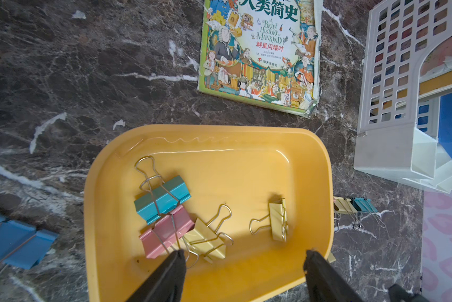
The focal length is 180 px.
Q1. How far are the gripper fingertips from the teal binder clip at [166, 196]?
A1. approx. 12.0 centimetres

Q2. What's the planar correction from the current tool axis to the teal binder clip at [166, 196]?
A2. 8.0 centimetres to the left; 2.7 centimetres down

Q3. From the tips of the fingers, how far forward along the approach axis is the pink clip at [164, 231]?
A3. approx. 7.0 centimetres

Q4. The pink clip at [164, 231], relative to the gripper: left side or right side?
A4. left

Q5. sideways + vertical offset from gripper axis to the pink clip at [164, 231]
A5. 8.2 centimetres to the left; 5.6 centimetres down

